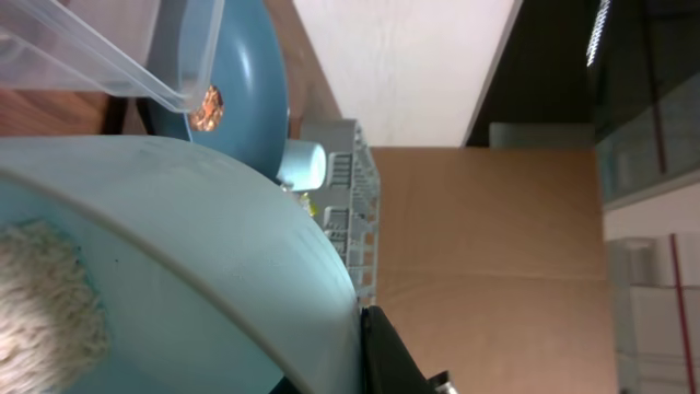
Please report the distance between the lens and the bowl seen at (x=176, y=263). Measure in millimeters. approximately 51 millimeters
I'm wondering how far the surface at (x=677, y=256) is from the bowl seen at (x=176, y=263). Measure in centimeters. approximately 286.9 centimeters
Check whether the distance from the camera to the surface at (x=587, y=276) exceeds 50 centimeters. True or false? true
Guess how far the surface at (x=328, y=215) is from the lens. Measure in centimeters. approximately 61.1 centimeters
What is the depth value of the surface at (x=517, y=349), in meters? approximately 1.000 meters
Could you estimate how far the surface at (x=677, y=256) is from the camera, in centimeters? approximately 210.7 centimeters
